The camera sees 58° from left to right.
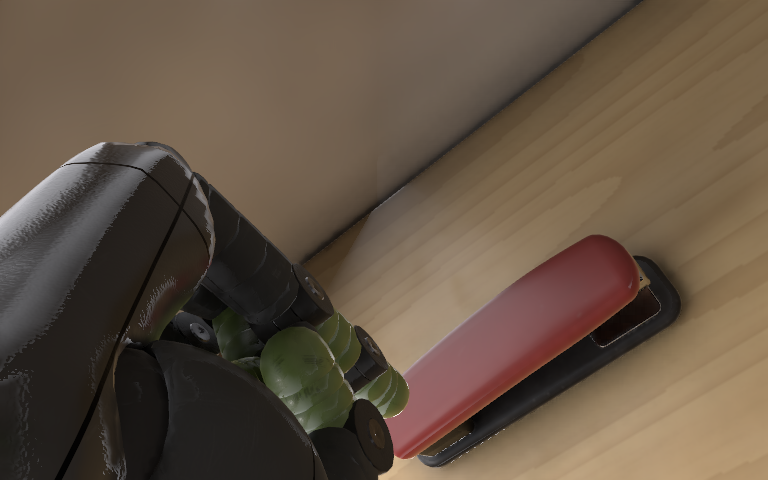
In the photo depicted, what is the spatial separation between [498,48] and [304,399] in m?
0.271

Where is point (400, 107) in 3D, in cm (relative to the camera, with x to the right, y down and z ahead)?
(0.9, -7.1, 37.6)

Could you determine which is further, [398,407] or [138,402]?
[398,407]

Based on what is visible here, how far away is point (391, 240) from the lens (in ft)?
1.361

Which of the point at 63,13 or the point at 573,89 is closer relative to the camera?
the point at 63,13

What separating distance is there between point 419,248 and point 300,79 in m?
0.122

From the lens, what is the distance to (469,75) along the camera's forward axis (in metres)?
0.377

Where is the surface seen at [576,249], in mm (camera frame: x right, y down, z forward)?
(80, 4, 289)

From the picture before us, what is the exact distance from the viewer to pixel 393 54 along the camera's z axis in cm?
34.5

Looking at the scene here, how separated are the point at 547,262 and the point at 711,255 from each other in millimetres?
81

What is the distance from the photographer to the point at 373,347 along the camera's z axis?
0.595 ft

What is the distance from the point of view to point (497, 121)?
0.402 m

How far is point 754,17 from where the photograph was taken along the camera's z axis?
0.341 metres

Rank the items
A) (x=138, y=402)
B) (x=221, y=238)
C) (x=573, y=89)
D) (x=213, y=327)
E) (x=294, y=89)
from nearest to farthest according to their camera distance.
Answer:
(x=138, y=402), (x=221, y=238), (x=213, y=327), (x=294, y=89), (x=573, y=89)

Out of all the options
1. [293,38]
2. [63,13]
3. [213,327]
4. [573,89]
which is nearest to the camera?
[213,327]

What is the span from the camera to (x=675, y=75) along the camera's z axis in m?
0.353

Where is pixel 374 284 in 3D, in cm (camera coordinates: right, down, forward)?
(-0.6, 2.6, 41.1)

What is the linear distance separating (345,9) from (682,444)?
0.240 m

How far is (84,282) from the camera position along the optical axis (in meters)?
0.095

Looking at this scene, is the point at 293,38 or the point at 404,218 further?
the point at 404,218

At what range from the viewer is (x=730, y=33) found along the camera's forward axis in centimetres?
34.5

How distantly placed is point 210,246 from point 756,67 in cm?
30.4

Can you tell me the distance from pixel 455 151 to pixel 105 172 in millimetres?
308
